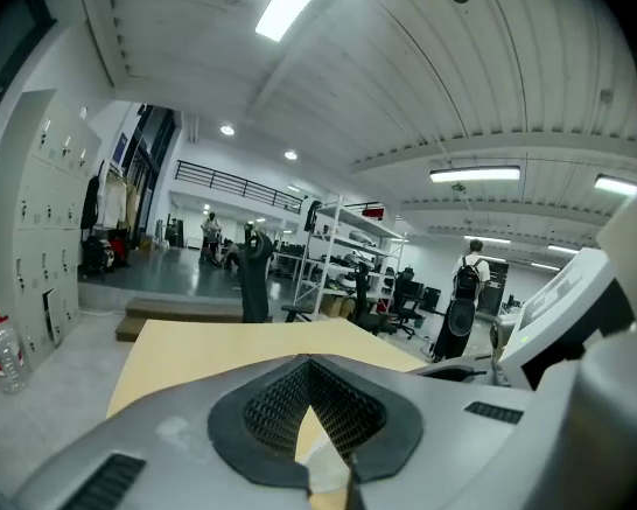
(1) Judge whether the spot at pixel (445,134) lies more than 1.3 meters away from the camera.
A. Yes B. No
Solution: A.
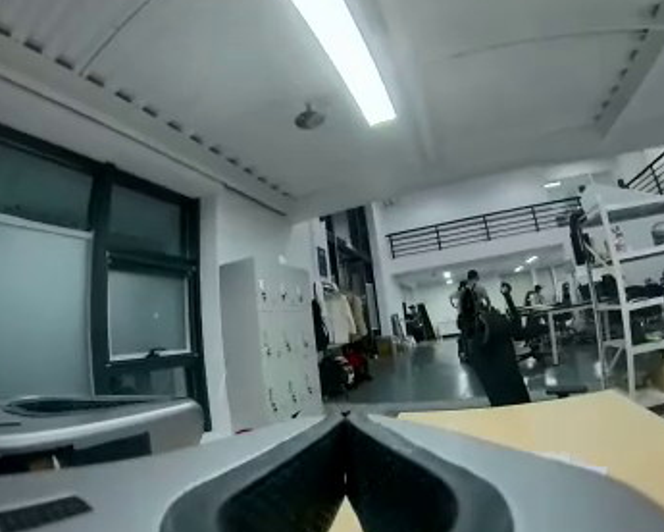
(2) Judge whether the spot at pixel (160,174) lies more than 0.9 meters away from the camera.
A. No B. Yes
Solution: B.
